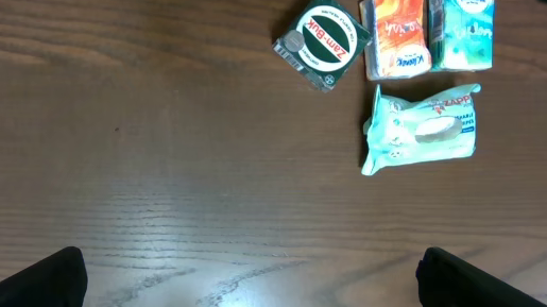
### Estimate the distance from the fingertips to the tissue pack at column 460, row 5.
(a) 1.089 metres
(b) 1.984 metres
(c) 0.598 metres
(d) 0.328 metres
d

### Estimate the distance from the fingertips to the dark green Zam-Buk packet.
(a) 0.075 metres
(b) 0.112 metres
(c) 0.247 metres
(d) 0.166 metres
c

